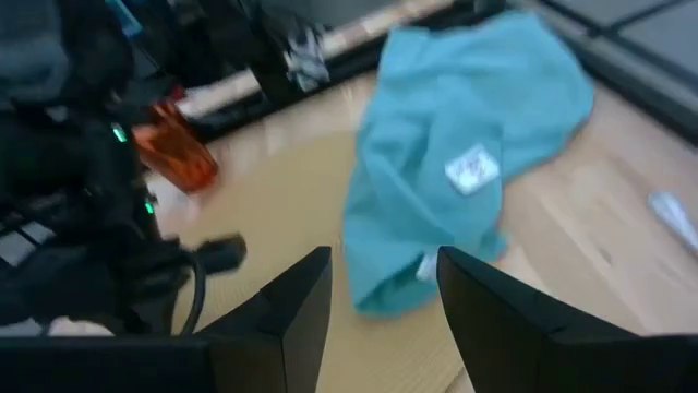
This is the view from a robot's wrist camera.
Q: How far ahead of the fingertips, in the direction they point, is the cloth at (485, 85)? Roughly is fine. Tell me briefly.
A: Looks like 31 cm.
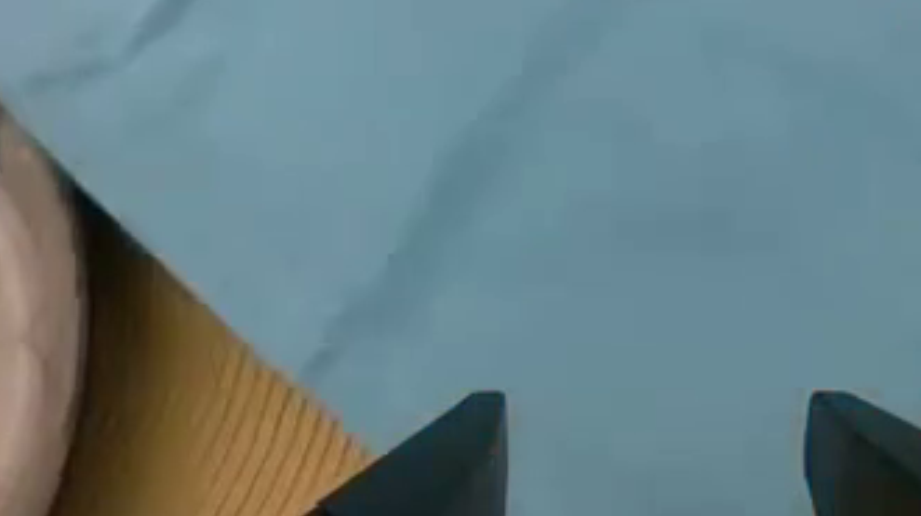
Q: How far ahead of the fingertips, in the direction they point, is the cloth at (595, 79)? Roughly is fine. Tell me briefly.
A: Looks like 12 cm.
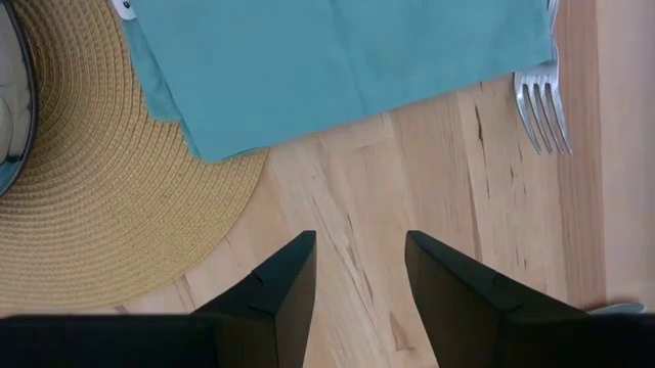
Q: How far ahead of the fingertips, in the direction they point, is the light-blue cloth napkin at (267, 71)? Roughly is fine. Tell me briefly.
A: Looks like 12 cm.
